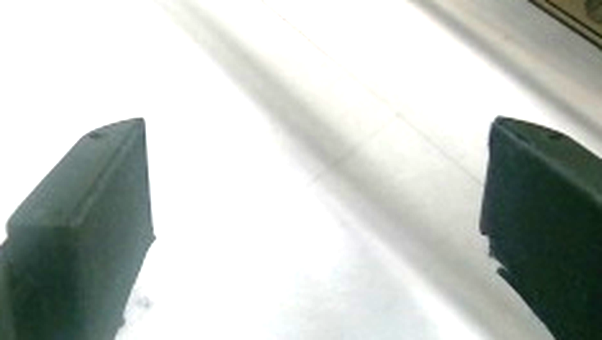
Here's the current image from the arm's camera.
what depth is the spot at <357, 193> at 143mm
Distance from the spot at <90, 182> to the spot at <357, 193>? 80mm
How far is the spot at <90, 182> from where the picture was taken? 74mm
